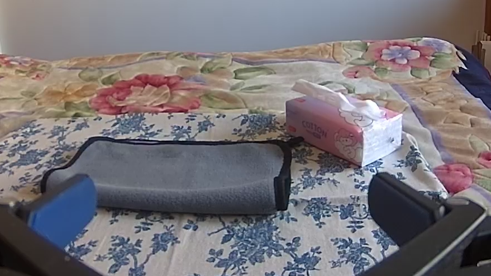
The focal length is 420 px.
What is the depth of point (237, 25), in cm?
191.3
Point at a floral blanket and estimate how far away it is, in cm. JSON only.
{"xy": [456, 147], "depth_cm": 59.2}
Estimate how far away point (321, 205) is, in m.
0.448
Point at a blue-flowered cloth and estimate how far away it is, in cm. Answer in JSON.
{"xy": [326, 238], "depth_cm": 39.4}
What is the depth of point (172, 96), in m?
0.913
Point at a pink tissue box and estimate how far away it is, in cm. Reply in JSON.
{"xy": [360, 140], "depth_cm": 52.0}
